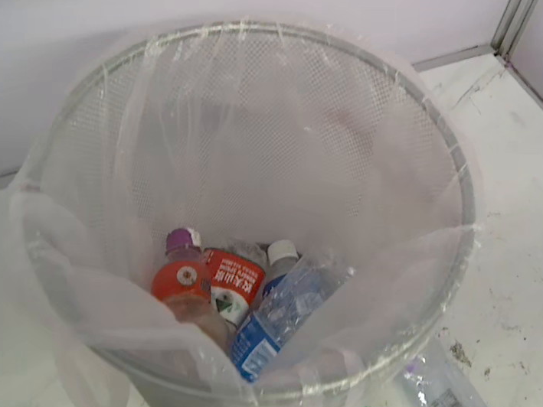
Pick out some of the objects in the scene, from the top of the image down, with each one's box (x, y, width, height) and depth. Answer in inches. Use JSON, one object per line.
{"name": "clear plastic bottle", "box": [151, 227, 82, 123], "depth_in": 18.5}
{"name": "clear plastic bottle", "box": [260, 239, 39, 59], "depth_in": 21.3}
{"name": "clear plastic bottle", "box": [204, 240, 63, 100], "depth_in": 19.5}

